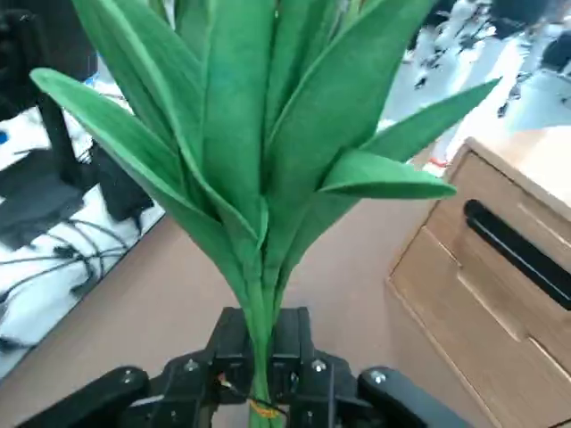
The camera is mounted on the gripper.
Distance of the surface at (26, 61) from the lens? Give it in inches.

21.4 in

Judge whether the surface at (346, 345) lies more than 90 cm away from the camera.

No

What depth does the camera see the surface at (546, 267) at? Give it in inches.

15.9 in

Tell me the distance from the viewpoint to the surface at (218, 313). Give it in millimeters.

569 mm

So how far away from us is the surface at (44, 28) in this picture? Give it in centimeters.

57.7 cm

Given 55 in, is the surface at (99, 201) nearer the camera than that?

Yes

